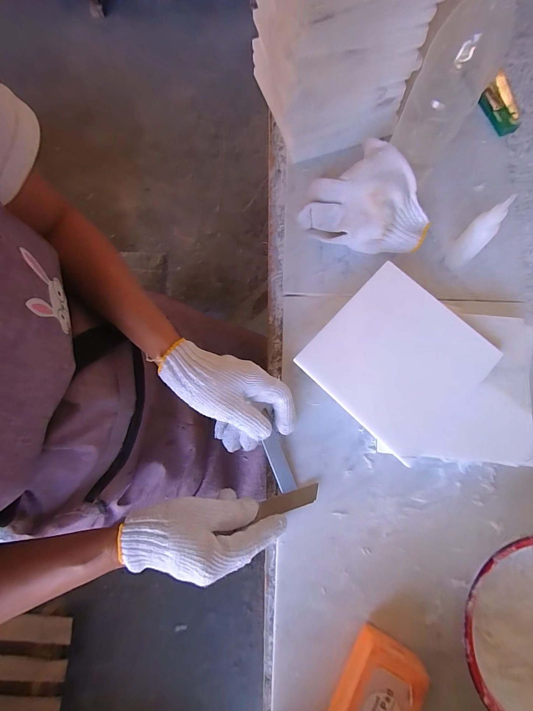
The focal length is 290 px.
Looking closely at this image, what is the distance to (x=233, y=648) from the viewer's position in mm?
965

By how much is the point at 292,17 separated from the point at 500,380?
0.411 metres

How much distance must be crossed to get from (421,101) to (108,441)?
0.461 m

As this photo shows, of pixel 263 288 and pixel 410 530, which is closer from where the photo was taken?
pixel 410 530

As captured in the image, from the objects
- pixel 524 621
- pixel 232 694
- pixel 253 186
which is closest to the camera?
pixel 524 621

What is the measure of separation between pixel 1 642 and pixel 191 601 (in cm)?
53.1

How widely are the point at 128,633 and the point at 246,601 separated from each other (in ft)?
1.266

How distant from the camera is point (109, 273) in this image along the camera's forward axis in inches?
11.64

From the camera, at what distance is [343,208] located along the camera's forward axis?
0.349 meters

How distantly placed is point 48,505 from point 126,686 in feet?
3.575

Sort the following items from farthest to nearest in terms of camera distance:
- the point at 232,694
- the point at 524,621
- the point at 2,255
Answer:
the point at 232,694
the point at 524,621
the point at 2,255

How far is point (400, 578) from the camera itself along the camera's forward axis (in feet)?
1.003

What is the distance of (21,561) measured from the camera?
0.867 feet

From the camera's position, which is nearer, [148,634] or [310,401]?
[310,401]

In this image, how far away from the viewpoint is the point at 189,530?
0.889 feet

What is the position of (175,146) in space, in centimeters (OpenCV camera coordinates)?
(-44.6, -101.8, 143.2)

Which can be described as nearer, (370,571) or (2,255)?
(2,255)

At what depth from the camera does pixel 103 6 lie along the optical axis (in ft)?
4.859

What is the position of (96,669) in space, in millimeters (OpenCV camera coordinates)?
(-508, 940, 881)

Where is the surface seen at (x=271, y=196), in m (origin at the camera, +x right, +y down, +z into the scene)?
(0.006, -0.223, 0.412)

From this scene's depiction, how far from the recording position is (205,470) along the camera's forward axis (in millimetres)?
426

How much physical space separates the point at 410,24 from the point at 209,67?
161.9 cm

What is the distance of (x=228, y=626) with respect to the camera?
984mm
